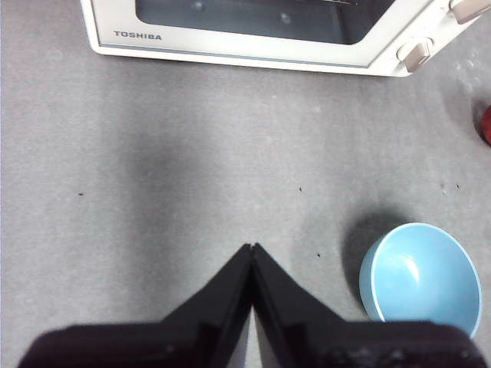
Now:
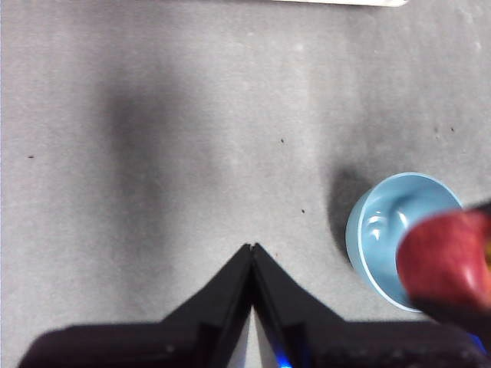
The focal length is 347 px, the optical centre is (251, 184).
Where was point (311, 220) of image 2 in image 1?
[326, 264]
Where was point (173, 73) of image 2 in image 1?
[206, 128]
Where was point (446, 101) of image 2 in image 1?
[451, 160]
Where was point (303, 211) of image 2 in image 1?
[319, 255]
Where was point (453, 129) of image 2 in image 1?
[458, 185]
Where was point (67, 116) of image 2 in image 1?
[114, 161]
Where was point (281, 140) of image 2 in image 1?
[300, 189]
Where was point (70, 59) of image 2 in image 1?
[121, 113]
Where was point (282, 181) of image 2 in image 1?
[300, 226]
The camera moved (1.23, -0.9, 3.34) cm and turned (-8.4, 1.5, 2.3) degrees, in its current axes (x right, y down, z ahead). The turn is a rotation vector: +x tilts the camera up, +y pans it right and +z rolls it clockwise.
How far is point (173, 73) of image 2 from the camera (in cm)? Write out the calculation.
Match in image 1: (206, 128)
Lens distortion: small
With the camera's turn undone = (206, 128) rotated by (8.4, -1.5, -2.3) degrees = (192, 76)
Parallax in x = 192 − 173 = 19 px
Pixels from centre = 192 − 251 = -59 px
Depth = (focal length × move right − pixels from centre × move ahead) / parallax = (347 × 1.23 − (-59) × 3.34) / 19 = (426.81 − (-197.06)) / 19 = 623.87 / 19 = 32.8 cm
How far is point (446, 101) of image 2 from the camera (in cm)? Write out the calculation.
Match in image 1: (451, 160)
Lens distortion: small
With the camera's turn undone = (451, 160) rotated by (8.4, -1.5, -2.3) degrees = (441, 101)
Parallax in x = 441 − 446 = -5 px, too small to triangulate
Depth ≈ 41.6 cm
